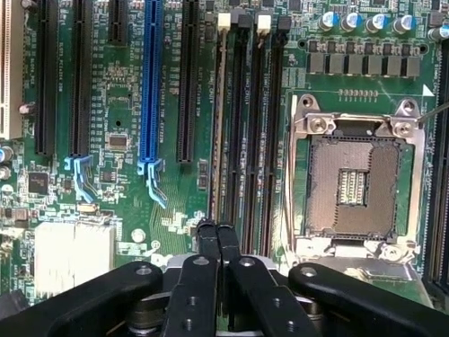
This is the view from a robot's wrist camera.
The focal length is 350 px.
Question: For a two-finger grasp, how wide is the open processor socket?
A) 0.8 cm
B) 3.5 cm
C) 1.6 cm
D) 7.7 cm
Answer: D)

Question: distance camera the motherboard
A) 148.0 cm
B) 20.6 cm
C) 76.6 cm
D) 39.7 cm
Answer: B)

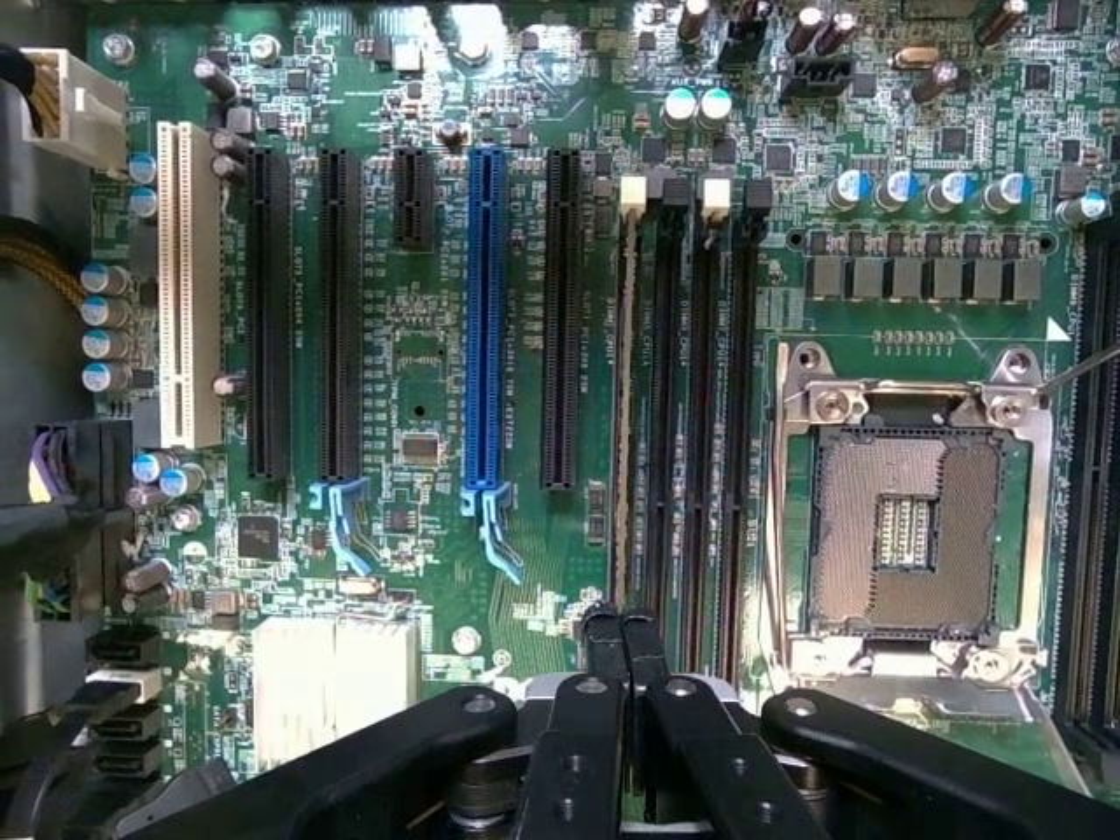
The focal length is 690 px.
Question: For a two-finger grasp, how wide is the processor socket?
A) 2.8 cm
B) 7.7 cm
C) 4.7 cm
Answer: B)

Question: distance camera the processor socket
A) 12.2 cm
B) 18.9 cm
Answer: B)

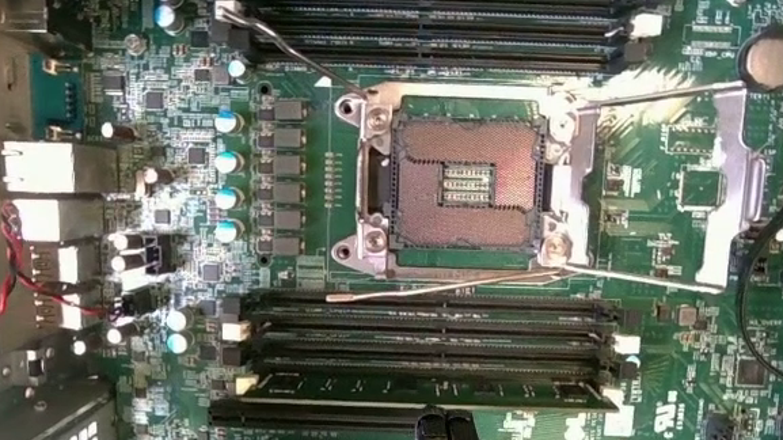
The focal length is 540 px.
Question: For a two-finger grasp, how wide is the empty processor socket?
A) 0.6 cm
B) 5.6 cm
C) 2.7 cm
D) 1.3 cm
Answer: B)

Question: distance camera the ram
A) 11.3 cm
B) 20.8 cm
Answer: B)

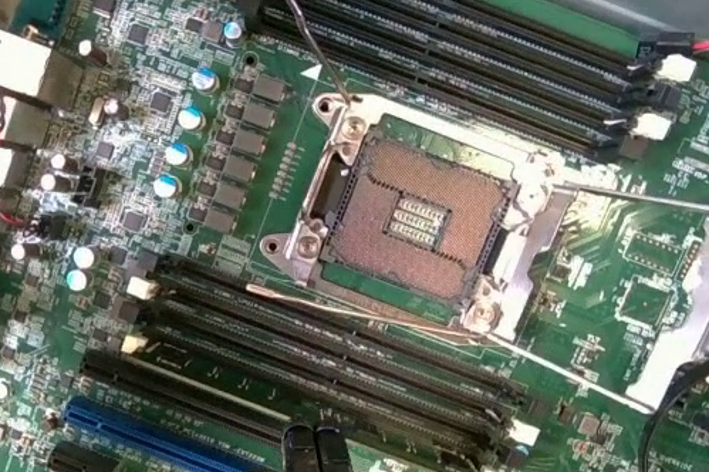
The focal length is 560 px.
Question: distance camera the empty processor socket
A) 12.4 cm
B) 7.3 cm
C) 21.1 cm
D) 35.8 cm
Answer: C)

